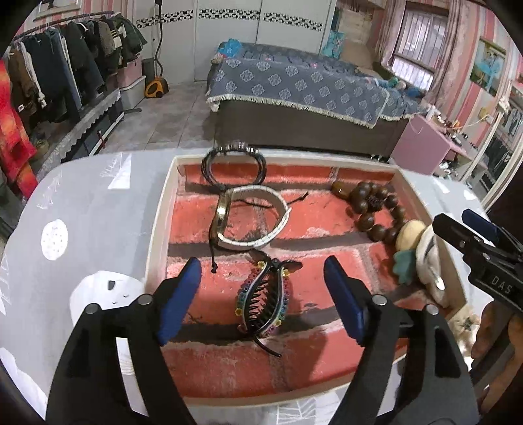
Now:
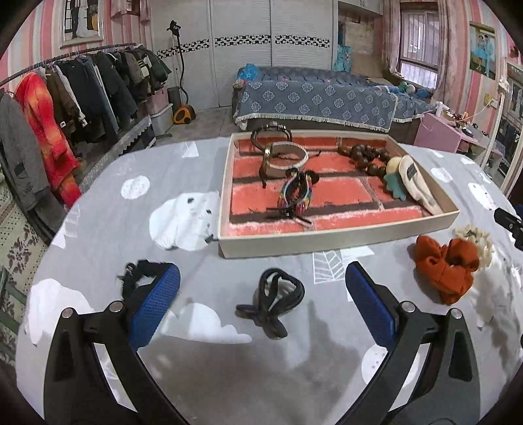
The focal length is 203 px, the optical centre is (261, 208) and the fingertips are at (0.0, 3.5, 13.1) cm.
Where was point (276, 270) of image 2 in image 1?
out of view
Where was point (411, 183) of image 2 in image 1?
[425, 266]
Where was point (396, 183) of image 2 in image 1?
[407, 263]
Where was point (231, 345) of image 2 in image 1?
out of view
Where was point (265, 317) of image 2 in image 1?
out of view
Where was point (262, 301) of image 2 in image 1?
out of view
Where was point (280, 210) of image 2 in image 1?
[236, 329]
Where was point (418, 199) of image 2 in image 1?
[426, 283]
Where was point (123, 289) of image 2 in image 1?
out of view
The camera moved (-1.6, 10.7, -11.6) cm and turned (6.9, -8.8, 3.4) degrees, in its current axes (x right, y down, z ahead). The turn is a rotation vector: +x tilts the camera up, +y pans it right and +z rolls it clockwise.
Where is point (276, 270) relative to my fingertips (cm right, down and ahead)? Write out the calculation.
Match in image 1: out of view, so can't triangulate
Depth by eye ≈ 14.8 cm
Right of the camera ≈ 1.1 cm
Down from the camera ≈ 4.7 cm
Offset = (right, down, depth) - fingertips = (1.1, 4.7, 14.8) - (0.0, 3.5, 13.1) = (1.1, 1.2, 1.7) cm
Is that point where the fingertips would close? maybe
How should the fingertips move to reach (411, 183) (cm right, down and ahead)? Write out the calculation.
Match in image 1: (425, 266)
Lens distortion: too large to triangulate
Depth by eye ≈ 24.2 cm
Right of the camera ≈ 22.6 cm
Down from the camera ≈ -3.7 cm
Offset = (right, down, depth) - fingertips = (22.6, -3.7, 24.2) - (0.0, 3.5, 13.1) = (22.6, -7.2, 11.1) cm
Is that point where the fingertips would close? no
